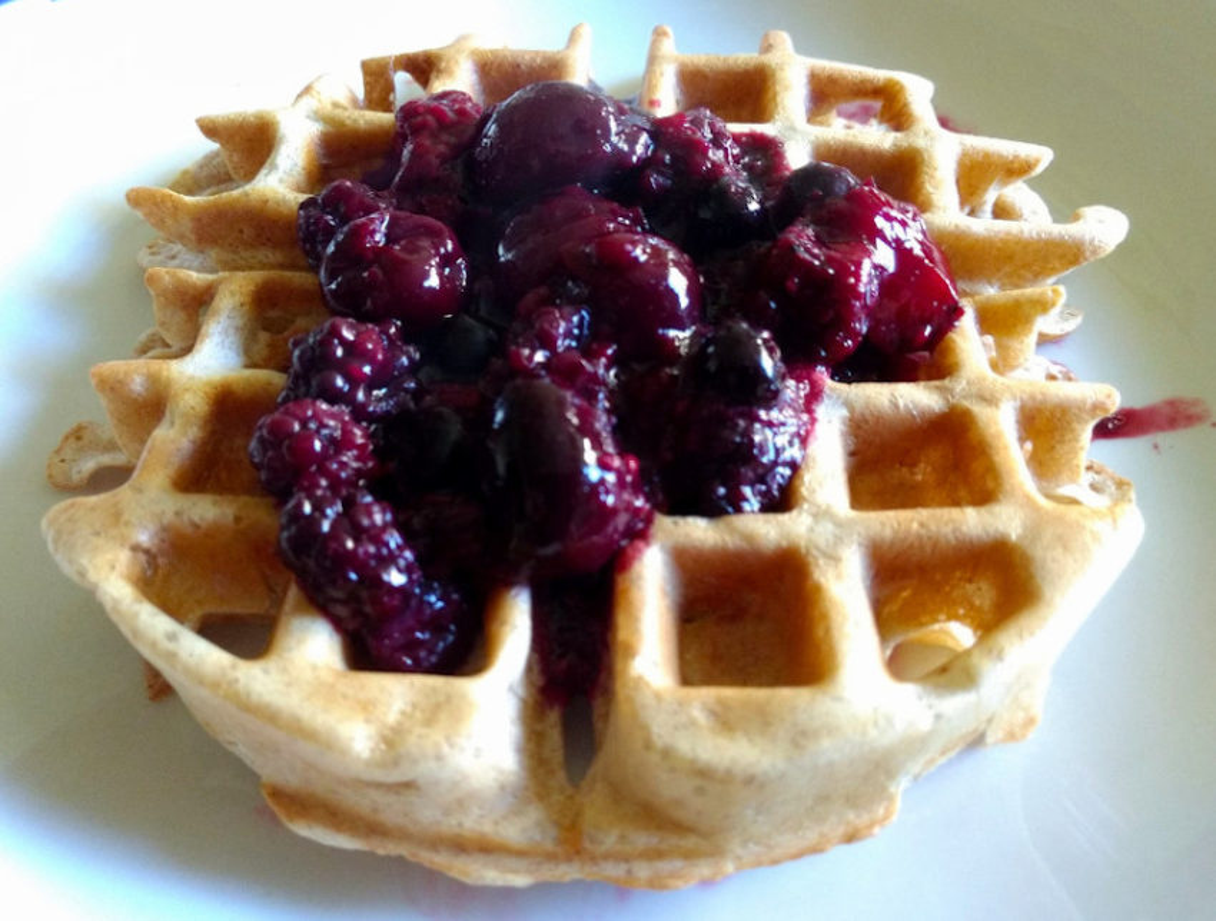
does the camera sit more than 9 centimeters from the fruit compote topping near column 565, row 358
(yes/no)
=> yes
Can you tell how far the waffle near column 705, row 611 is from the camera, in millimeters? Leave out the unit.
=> 236
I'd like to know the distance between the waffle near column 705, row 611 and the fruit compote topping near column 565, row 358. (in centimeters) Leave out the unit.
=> 4.2
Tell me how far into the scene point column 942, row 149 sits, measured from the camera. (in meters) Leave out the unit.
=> 0.285
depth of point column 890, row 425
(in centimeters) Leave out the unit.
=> 24.5
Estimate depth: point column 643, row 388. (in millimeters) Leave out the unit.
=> 230
